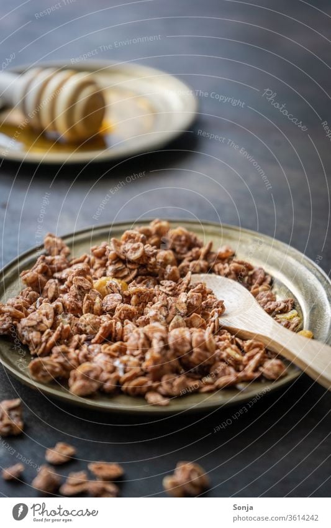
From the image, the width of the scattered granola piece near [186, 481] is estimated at 0.7 in.
